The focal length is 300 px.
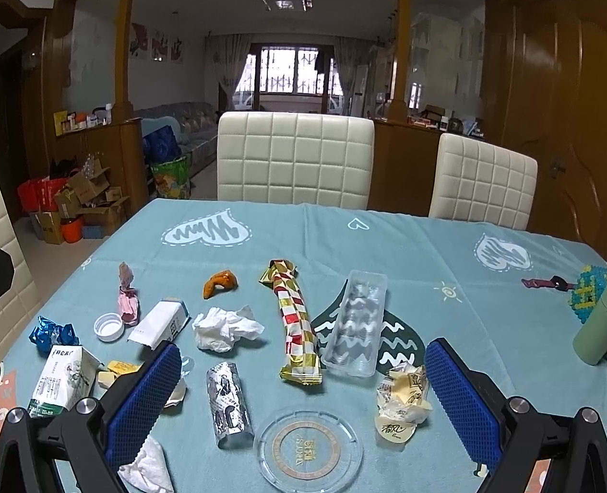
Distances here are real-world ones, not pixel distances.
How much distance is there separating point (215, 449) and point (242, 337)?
13.8cm

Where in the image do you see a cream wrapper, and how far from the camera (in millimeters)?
[401,396], 238 millimeters

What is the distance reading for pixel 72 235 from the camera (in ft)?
6.20

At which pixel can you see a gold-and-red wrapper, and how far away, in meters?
(296, 324), 0.290 meters

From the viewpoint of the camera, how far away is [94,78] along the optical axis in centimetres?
184.6

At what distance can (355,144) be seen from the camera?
69.9 cm

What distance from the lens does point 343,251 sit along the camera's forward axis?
49.7cm

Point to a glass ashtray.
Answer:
[308, 451]

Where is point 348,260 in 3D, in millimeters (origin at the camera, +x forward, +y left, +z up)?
(474, -73, -22)

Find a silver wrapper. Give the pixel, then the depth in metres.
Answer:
(229, 404), 0.217 metres

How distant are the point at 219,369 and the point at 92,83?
2.91 meters

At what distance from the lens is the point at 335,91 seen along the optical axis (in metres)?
5.11

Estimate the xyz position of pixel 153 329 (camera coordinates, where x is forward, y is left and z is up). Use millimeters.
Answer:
(276, 158, -85)

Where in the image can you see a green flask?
[600, 324]

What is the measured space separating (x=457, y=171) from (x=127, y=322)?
0.84m

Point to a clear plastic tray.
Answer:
(353, 324)

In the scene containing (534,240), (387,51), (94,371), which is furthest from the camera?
(387,51)

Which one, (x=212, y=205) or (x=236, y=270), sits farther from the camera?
(x=212, y=205)

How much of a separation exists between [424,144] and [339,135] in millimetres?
1436

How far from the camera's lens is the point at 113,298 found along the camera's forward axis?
1.149 ft

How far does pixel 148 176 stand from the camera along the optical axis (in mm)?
2401

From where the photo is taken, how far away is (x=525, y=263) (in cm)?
51.4

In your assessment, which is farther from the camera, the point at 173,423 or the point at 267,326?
the point at 267,326
